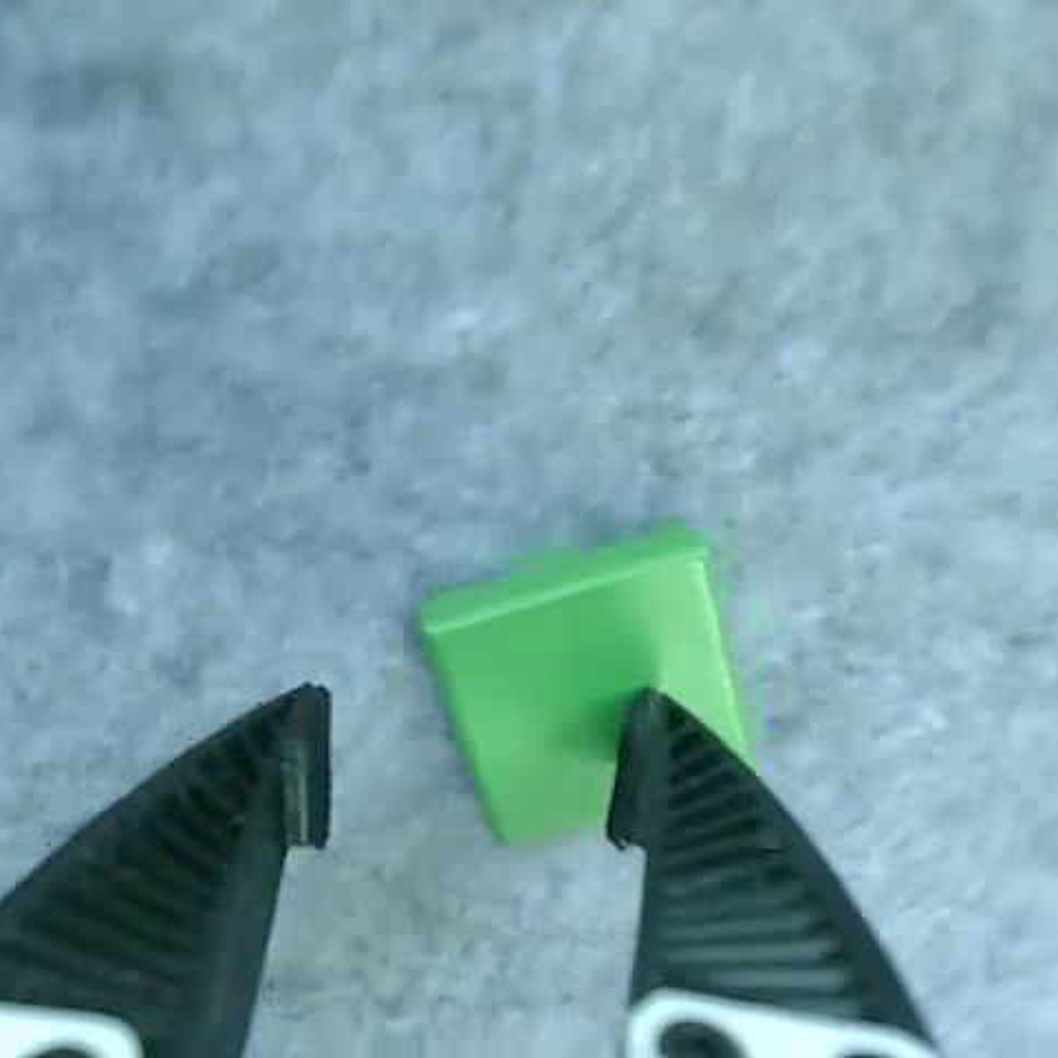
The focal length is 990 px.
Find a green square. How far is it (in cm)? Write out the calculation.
Position in the image: (541, 651)
Edges: (457, 732), (724, 640)
Size in pixels = sqrt((724 - 457)^2 + (732 - 640)^2) = 282 px
Real size ≈ 3.4 cm
Depth = focal length * real size / size in pixels = 990 * 3.4 / 282 = 11.9 cm
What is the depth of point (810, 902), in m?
0.09
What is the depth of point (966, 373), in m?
0.11
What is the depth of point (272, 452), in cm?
11.8
